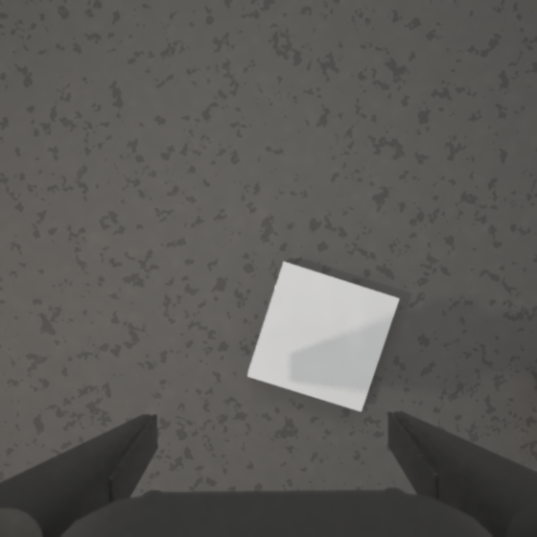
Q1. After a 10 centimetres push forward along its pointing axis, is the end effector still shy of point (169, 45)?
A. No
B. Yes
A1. A

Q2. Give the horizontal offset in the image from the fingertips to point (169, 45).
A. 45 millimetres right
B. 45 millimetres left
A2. B

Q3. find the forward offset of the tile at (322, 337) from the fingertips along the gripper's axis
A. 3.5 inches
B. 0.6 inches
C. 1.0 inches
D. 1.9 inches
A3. D

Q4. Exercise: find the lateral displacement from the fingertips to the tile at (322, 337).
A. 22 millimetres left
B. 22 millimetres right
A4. B

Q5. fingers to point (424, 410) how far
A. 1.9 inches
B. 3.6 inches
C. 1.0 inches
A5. B

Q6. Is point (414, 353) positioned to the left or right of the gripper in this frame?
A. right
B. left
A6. A

